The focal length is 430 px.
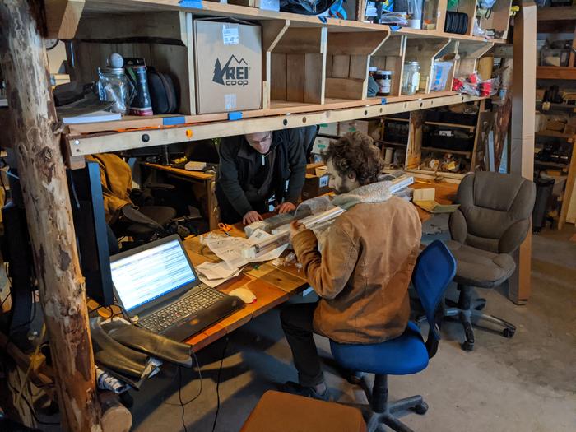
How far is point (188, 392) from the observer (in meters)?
2.36

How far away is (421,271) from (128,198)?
247 centimetres

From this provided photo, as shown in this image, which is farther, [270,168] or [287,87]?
[270,168]

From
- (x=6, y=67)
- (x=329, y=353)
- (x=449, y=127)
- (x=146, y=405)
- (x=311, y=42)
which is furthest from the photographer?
(x=449, y=127)

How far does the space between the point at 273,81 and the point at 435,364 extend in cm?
190

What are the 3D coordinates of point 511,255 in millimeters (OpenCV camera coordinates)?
(1590, 281, 3090)

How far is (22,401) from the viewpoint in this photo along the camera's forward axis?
1923 mm

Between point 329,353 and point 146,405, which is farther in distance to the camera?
point 329,353

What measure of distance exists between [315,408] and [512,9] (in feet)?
10.4

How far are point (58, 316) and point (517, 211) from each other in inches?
111

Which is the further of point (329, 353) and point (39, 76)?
point (329, 353)

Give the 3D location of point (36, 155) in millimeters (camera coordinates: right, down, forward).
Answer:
(-615, -147, 1062)

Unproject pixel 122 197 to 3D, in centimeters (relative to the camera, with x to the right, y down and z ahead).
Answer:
(-130, -15, 339)

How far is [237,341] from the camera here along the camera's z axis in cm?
276

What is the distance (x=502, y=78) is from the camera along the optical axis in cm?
355

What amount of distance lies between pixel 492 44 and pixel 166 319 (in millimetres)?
3003

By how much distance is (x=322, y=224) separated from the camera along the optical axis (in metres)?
2.35

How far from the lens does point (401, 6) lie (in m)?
2.34

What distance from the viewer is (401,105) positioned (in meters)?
2.52

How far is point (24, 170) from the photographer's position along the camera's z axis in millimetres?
1081

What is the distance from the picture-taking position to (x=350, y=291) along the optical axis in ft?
5.90

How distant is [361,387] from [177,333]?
51.5 inches

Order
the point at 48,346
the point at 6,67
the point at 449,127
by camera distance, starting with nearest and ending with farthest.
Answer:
the point at 6,67 < the point at 48,346 < the point at 449,127
